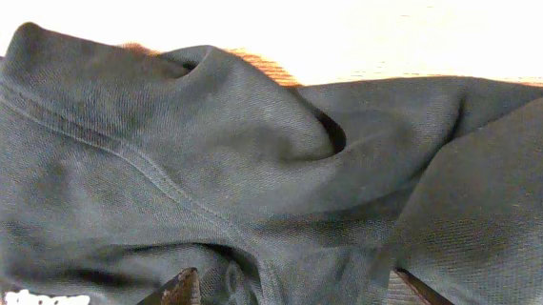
- State the lateral offset of the garment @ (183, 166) with respect to the gripper tips. Roughly is fine.
- 5 cm to the left
- At what distance from the camera does the garment appear? Roughly is fine.
- approx. 14 cm
